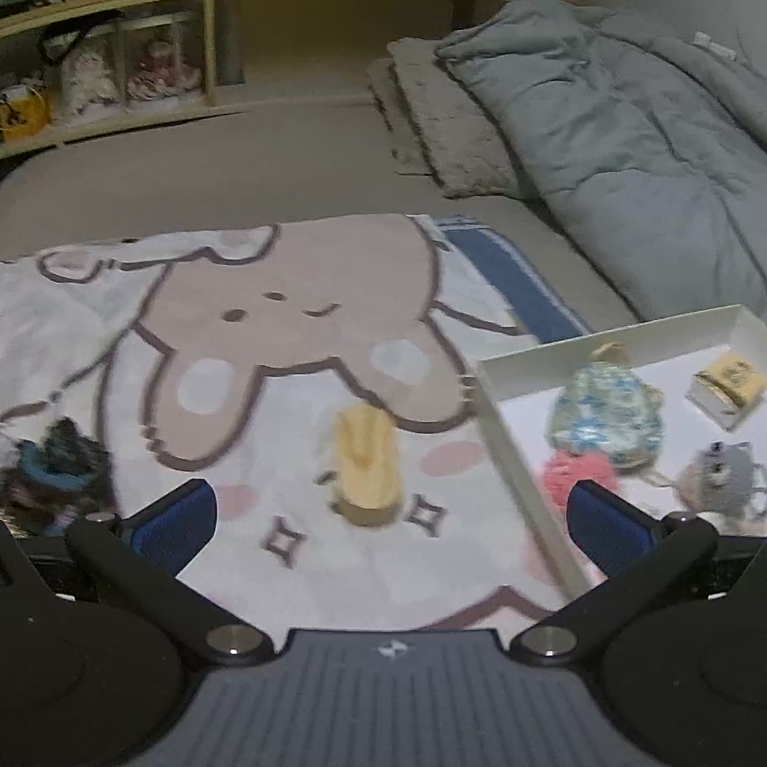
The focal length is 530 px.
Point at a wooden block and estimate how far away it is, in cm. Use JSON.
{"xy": [366, 468], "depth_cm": 35.6}
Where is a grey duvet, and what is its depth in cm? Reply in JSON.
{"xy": [714, 162], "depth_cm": 58.7}
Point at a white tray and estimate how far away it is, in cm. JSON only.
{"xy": [757, 326], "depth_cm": 44.2}
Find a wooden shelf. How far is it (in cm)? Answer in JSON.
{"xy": [108, 48], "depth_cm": 88.4}
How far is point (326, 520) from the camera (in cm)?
34.0
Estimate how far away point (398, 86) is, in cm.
96.0
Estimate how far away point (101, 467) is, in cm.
31.4
